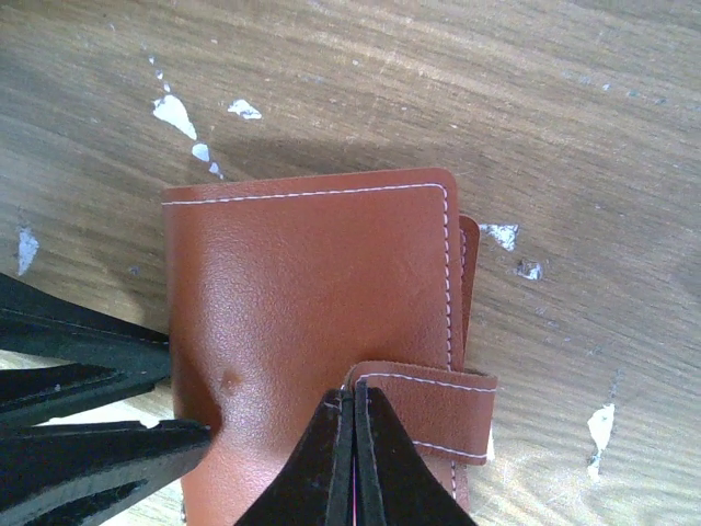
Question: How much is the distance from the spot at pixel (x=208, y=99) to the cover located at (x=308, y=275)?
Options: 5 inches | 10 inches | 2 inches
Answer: 2 inches

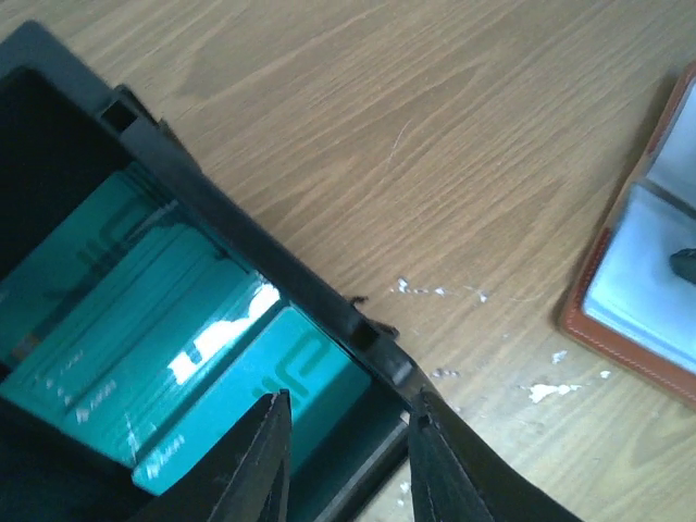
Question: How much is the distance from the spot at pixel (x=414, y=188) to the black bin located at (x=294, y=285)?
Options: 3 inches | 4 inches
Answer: 4 inches

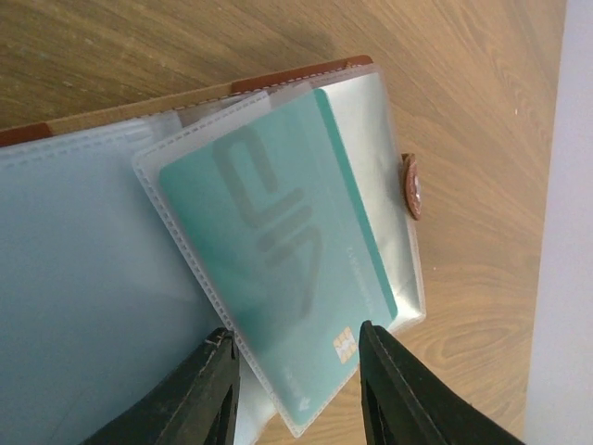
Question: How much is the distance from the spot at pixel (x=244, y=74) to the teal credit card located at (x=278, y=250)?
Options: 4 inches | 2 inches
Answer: 2 inches

